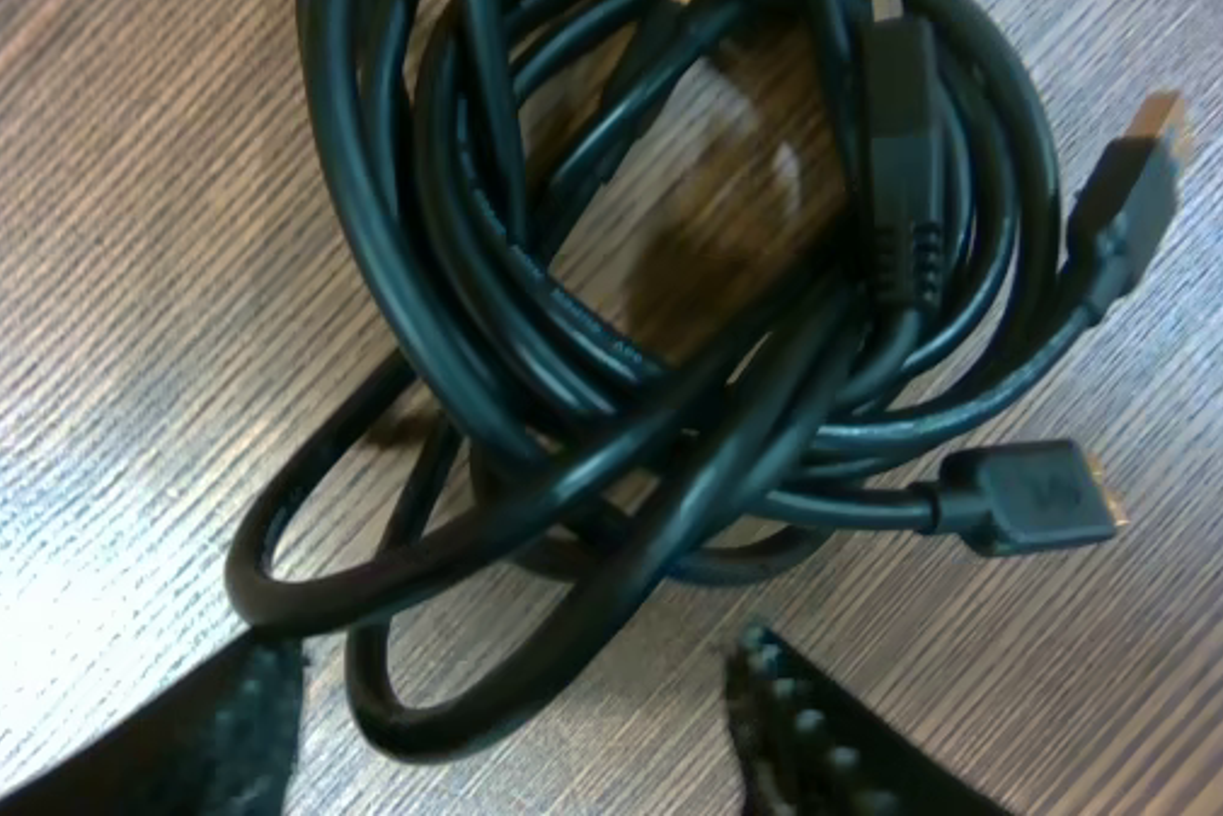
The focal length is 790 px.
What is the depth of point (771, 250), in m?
0.14
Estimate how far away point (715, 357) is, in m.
0.09
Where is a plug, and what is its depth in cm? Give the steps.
Location: (1023, 500)
Opposite edges: (1017, 443), (1029, 552)
Size in the image = sqrt((1029 - 1017)^2 + (552 - 443)^2) = 110 px
Real size: about 1.4 cm
Distance = focal length * real size / size in the image = 790 * 1.4 / 110 = 10.1 cm
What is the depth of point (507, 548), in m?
0.08
